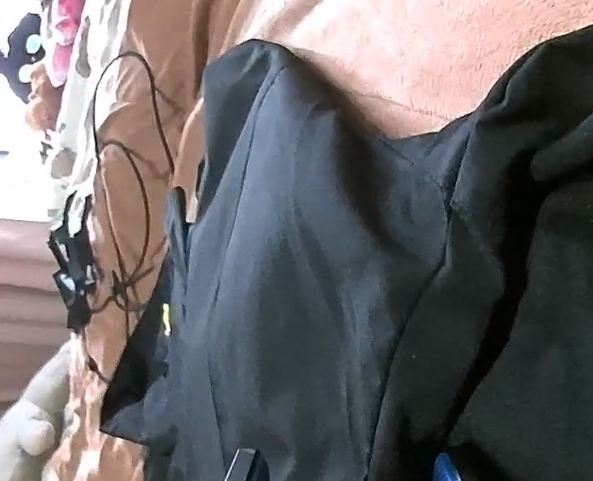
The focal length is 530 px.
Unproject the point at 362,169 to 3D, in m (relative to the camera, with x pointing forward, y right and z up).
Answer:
(0.151, 0.019, 0.021)

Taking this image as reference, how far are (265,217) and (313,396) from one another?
0.066m

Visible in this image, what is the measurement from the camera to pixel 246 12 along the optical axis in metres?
0.379

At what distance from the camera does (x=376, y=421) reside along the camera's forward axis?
120mm

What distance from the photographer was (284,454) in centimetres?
16.9

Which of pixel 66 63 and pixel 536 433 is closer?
pixel 536 433

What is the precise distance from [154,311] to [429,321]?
1.368 ft

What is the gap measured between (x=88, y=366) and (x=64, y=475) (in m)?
0.269

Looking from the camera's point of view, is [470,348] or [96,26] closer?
[470,348]

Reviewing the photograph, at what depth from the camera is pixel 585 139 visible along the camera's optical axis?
0.294ft

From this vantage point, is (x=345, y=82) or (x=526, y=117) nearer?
(x=526, y=117)

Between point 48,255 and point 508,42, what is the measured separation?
58.59 inches

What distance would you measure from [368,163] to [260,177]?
59 millimetres

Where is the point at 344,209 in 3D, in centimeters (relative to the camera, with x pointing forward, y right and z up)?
(14.2, 1.3, 0.8)

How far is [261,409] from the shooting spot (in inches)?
7.00

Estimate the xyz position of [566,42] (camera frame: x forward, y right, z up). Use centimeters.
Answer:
(9.3, 5.3, 4.3)

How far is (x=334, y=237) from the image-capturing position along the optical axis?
0.472 ft

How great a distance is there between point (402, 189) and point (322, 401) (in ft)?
0.216

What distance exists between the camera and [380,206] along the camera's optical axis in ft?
0.455

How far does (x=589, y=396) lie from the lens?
0.287 feet

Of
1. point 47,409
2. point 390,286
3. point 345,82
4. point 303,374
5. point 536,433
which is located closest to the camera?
point 536,433

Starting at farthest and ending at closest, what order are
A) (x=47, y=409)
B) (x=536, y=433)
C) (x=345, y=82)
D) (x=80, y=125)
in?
(x=80, y=125) > (x=47, y=409) > (x=345, y=82) > (x=536, y=433)

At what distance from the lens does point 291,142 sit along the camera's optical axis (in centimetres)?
18.3
